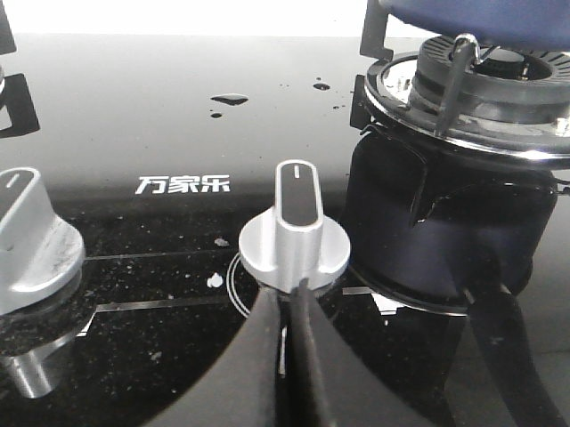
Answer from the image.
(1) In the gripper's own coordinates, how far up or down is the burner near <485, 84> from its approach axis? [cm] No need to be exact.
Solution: 4 centimetres up.
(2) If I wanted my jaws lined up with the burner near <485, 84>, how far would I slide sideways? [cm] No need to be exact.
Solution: 12 centimetres to the right.
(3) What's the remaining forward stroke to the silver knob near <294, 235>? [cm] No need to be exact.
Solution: 3 centimetres.
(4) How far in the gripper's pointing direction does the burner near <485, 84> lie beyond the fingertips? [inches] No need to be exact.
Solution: 7 inches.
